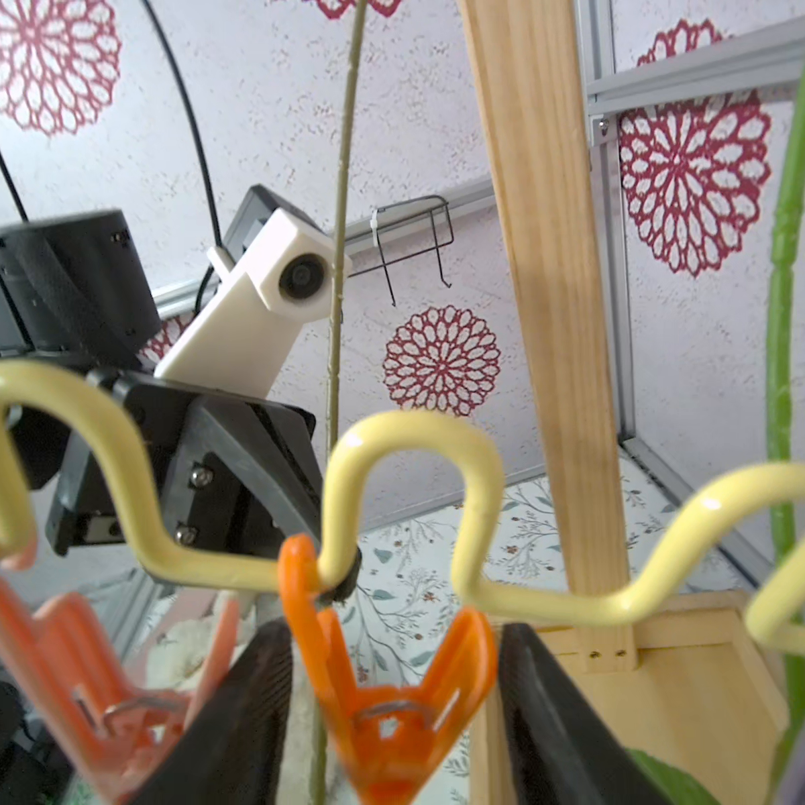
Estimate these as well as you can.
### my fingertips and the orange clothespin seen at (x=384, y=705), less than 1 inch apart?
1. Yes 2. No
1.

